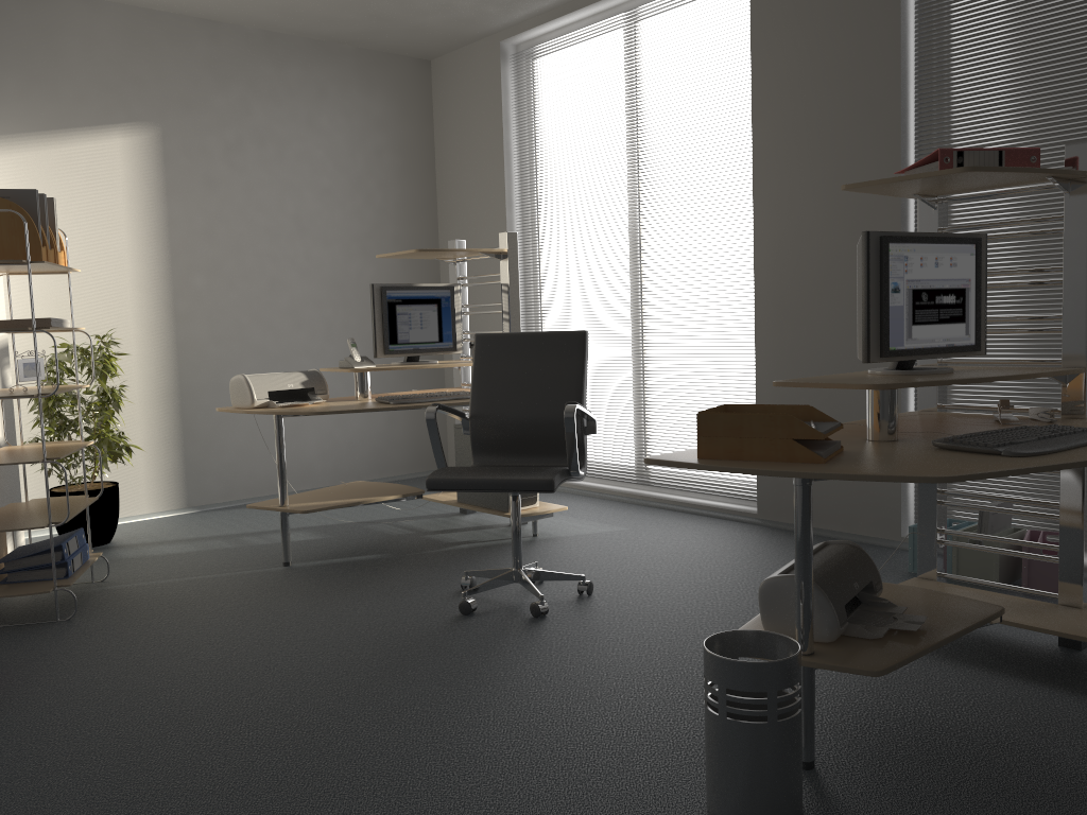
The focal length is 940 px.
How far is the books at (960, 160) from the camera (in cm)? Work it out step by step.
Opposite edges: (897, 172), (1040, 165)
True size: about 43.8 cm
Apparent size = sqrt((1040 - 897)^2 + (172 - 165)^2) = 143 px
Depth = focal length * true size / apparent size = 940 * 43.8 / 143 = 287.9 cm
